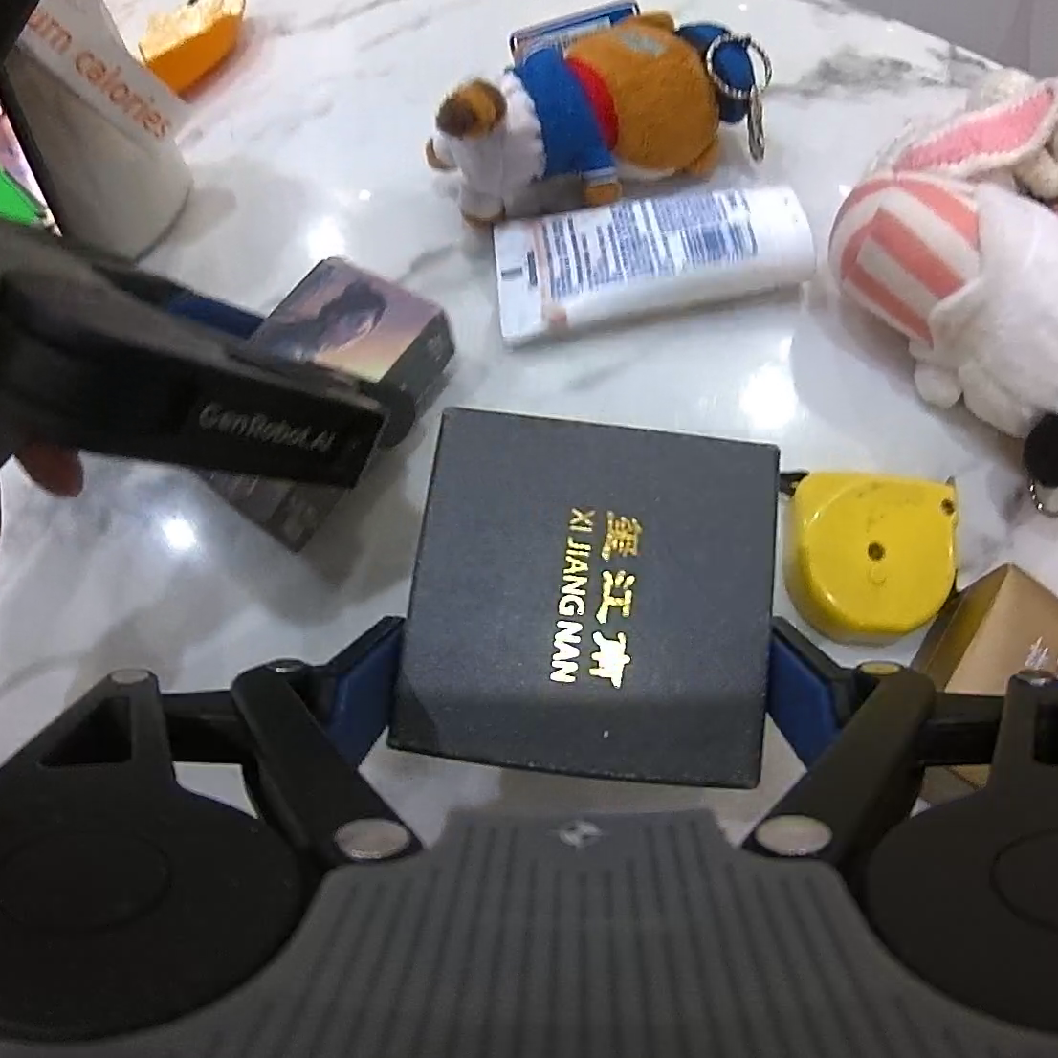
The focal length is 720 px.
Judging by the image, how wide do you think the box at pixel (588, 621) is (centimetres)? 6.3 centimetres
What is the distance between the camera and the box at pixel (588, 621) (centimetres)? Around 12.1 centimetres.
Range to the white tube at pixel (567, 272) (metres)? About 0.244 metres.
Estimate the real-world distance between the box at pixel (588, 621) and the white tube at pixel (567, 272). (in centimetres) approx 15.4 centimetres
